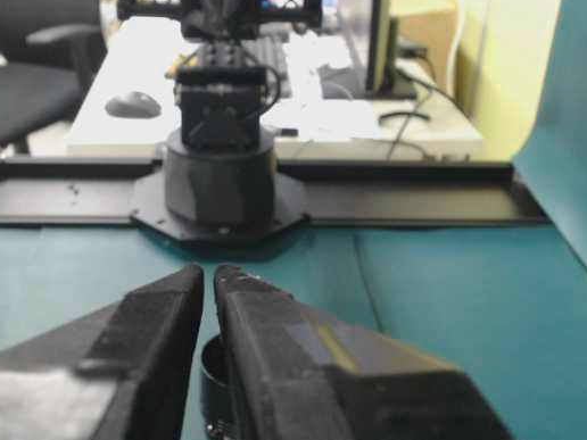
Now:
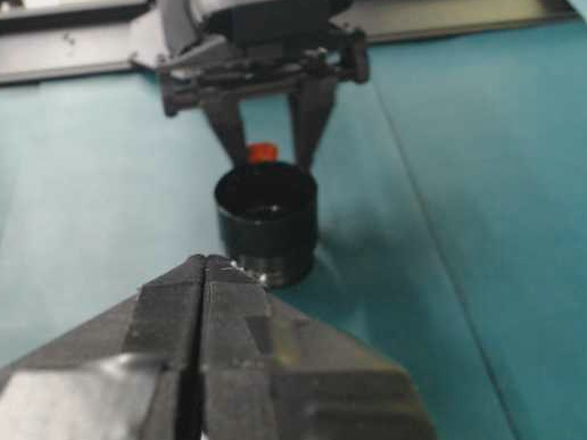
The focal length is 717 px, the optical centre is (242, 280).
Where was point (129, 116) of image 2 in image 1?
[124, 270]
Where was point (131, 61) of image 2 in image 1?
[131, 217]
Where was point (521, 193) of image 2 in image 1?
[497, 385]
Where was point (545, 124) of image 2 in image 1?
[520, 320]
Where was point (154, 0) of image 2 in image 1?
[159, 164]
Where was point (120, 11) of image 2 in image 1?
[125, 170]
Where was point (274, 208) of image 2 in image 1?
hidden
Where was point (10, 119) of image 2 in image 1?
[8, 260]
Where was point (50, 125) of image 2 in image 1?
[46, 270]
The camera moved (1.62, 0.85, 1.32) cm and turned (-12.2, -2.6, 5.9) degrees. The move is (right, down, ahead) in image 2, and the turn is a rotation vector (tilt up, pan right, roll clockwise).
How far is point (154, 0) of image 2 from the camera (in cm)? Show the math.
Same point in image 1: (159, 164)
Lens distortion: small
Corrected for the turn = (159, 164) rotated by (12.2, 2.6, -5.9) degrees = (168, 9)
Parallax in x = 168 - 154 = 14 px
Pixels from centre = 168 - 242 = -74 px
Depth = (focal length · move right - pixels from centre · move ahead) / parallax = (717 · 1.62 - (-74) · 1.32) / 14 = (1161.54 - (-97.68)) / 14 = 1259.22 / 14 = 89.9 cm
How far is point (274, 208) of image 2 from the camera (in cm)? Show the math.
Same point in image 1: hidden, so can't triangulate
Estimated depth ≈ 52.7 cm
